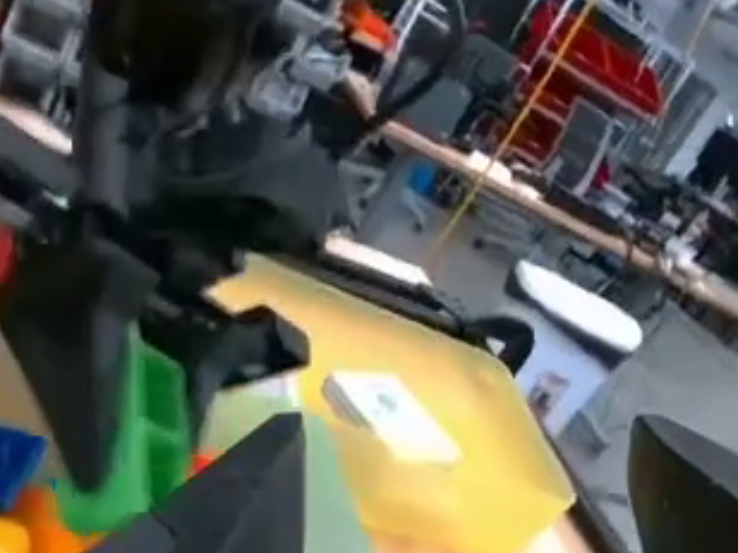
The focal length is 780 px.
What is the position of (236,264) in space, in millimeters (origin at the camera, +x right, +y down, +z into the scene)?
(-55, -4, 331)

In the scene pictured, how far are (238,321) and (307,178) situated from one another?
2.83 inches

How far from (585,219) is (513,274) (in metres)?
0.475

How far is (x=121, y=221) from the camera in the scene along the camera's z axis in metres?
0.275

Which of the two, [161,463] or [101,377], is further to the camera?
[161,463]

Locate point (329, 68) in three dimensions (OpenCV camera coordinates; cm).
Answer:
(-10.9, -58.8, 225.0)

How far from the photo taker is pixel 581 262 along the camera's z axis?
12.262 ft

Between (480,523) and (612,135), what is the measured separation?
4078 mm

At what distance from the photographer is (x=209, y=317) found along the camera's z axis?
31.9 centimetres

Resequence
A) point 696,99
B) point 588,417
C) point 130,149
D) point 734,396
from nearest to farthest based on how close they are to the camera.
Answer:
point 130,149
point 588,417
point 734,396
point 696,99

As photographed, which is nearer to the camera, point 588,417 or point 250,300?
point 250,300

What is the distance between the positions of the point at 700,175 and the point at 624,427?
250.0 centimetres

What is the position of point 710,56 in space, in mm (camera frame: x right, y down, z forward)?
(2190, -1406, 4951)

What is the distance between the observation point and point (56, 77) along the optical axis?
2.057 metres

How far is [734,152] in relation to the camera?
195.77 inches

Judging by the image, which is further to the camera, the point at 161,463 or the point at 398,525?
the point at 398,525

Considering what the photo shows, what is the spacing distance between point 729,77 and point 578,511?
5.055 meters

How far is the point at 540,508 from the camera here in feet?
1.589

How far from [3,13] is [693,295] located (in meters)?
2.298

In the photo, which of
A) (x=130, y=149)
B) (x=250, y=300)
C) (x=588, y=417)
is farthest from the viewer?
(x=588, y=417)

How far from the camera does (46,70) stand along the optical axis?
2.056 meters

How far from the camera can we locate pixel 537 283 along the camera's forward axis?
2261 millimetres

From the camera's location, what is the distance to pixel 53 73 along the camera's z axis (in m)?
2.053
